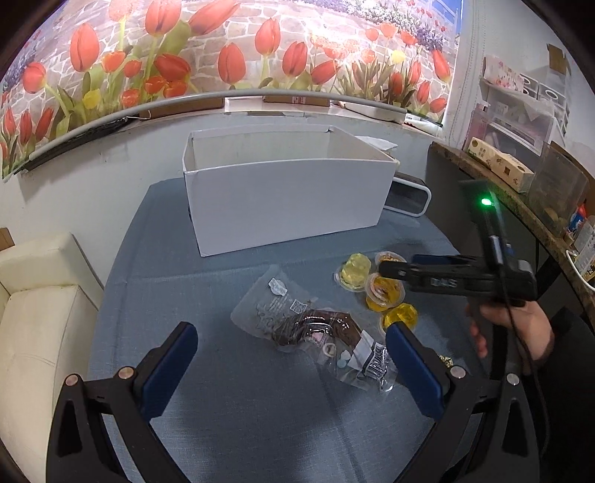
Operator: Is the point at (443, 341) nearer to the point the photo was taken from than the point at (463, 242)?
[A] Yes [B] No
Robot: [A]
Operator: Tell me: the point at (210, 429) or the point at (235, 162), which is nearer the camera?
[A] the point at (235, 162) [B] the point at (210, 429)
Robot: [B]
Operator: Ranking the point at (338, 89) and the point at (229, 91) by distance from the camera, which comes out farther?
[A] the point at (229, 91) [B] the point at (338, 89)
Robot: [B]
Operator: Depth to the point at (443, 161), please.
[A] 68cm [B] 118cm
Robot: [A]
